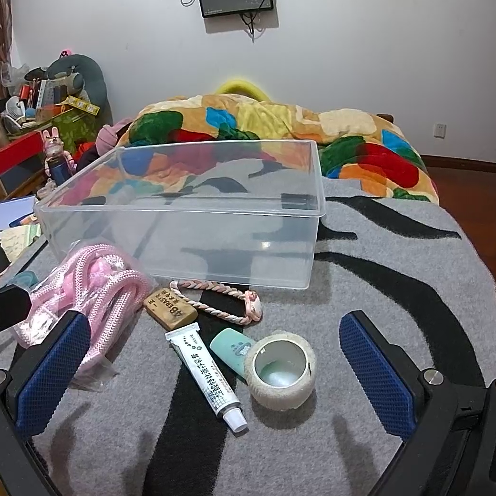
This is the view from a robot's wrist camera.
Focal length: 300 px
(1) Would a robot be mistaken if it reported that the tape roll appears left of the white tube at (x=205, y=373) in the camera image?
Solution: Yes
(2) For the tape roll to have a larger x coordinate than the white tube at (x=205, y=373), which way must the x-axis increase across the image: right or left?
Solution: Right
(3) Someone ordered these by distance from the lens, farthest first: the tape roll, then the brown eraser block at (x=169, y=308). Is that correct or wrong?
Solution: Wrong
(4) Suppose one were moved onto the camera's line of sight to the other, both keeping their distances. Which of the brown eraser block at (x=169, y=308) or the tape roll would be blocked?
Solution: The brown eraser block
